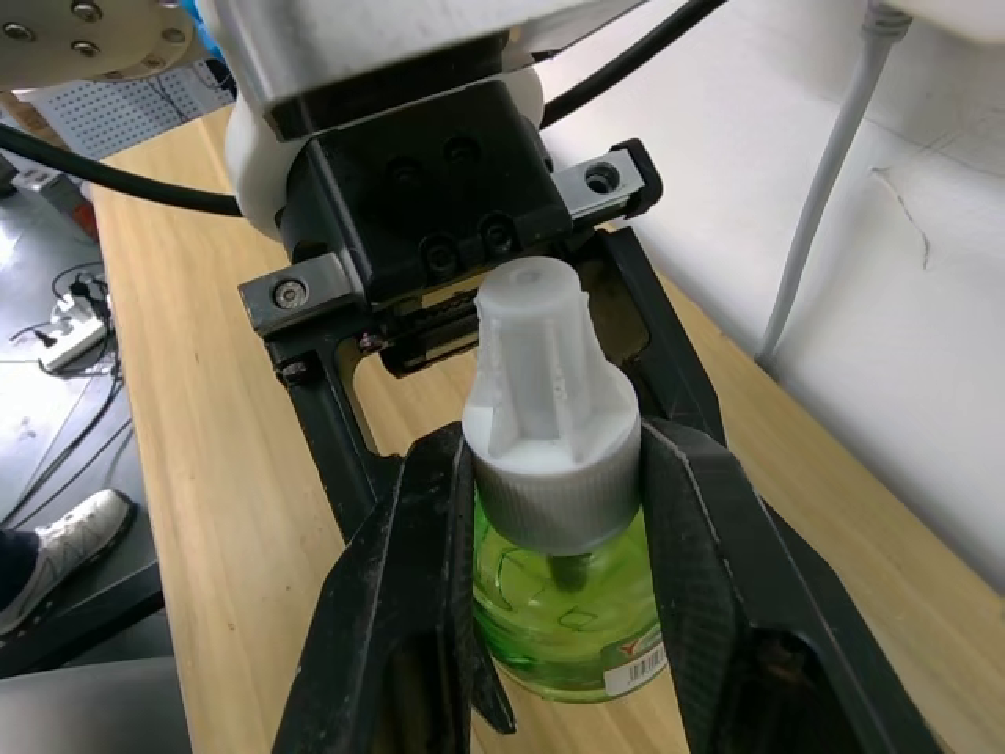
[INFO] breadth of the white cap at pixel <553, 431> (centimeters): 2.5
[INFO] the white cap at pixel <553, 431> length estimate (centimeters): 4.3
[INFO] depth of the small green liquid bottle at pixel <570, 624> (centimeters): 9.7
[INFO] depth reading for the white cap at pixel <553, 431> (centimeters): 8.3
